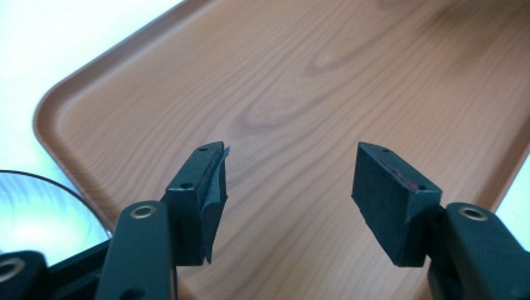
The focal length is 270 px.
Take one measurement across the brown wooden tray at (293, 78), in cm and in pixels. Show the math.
Real span ≈ 30.8 cm
Opposite edges: (48, 149), (524, 149)
Span in the image = 524 - 48 = 476 px
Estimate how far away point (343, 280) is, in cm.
14.7
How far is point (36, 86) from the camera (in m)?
0.205
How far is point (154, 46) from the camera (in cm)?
21.9
